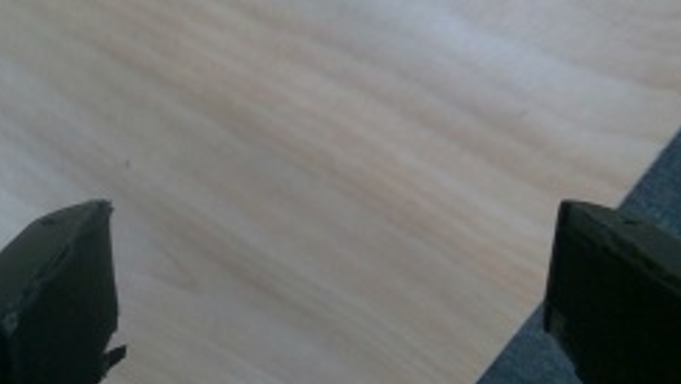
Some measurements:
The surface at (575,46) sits 19.0 cm from the camera.
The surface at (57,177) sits 17.8 cm from the camera.
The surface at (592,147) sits 19.9 cm from the camera.
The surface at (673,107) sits 19.9 cm from the camera.
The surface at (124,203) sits 18.3 cm from the camera.
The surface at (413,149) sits 19.1 cm from the camera.
